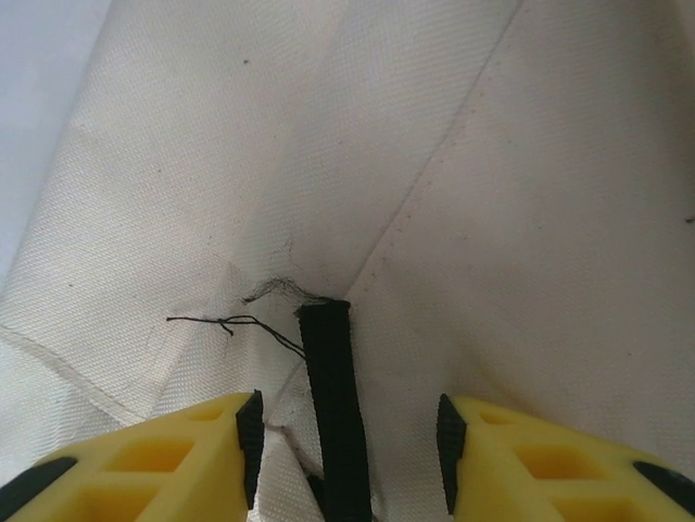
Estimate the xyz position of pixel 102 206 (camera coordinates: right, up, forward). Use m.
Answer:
(-0.061, 0.013, 0.106)

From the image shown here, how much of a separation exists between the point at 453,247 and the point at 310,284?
0.035 meters

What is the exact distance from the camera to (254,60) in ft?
0.319

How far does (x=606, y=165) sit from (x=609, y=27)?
0.027m

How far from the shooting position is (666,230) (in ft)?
0.298

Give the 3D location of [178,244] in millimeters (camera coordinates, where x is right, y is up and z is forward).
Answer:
(-41, 4, 105)

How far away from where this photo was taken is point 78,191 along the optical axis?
0.106 m

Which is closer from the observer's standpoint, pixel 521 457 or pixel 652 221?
pixel 521 457

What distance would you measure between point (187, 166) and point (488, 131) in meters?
0.070

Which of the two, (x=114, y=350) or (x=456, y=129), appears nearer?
(x=456, y=129)

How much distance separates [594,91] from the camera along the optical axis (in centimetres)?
8.7

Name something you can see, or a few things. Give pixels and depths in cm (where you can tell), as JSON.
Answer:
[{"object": "loose thread", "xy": [234, 321]}, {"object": "narrow black strap", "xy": [329, 381], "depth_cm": 9.9}, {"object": "backpack", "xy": [521, 196], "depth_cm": 9.1}]

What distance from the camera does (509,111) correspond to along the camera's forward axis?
89mm

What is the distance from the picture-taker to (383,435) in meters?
0.105

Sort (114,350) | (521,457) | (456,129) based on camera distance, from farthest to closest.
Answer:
(114,350)
(456,129)
(521,457)

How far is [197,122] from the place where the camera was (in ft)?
0.334

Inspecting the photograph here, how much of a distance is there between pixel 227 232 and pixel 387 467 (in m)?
0.070

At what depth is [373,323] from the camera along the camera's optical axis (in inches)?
3.96
